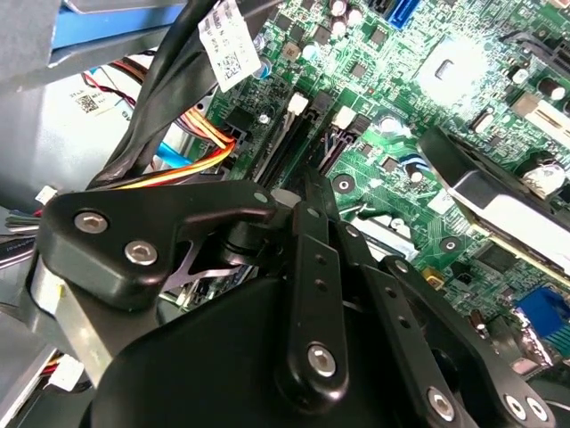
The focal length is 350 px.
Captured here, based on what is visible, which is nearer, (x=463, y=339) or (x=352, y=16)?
(x=463, y=339)

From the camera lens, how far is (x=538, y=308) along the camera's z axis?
8.34 inches

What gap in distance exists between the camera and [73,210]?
7.5cm

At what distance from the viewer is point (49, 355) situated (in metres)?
0.167

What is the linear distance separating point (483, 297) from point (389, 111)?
0.141 meters

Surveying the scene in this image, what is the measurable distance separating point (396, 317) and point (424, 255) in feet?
0.450

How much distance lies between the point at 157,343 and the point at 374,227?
6.12 inches

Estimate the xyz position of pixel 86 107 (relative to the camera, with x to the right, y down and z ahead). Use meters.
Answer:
(-0.075, -0.040, 0.134)

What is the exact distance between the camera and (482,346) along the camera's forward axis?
97 millimetres

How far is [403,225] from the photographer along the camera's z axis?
0.652 feet

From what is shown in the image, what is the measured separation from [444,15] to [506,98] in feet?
0.159

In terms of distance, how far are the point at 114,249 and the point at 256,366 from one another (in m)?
0.037

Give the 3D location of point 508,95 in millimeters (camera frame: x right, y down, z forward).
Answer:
(102, -52, 159)

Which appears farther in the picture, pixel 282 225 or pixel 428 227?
pixel 428 227

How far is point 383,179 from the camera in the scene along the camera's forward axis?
18.6cm

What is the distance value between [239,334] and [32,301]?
50 millimetres

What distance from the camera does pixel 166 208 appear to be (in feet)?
0.298

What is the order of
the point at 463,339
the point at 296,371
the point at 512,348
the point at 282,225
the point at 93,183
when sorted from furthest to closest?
the point at 512,348 → the point at 93,183 → the point at 282,225 → the point at 463,339 → the point at 296,371

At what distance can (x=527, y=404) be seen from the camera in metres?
0.083

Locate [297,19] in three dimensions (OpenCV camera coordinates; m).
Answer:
(0.006, -0.082, 0.149)

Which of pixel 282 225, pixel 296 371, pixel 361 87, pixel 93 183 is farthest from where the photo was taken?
pixel 361 87

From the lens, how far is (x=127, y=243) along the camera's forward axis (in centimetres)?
7.5
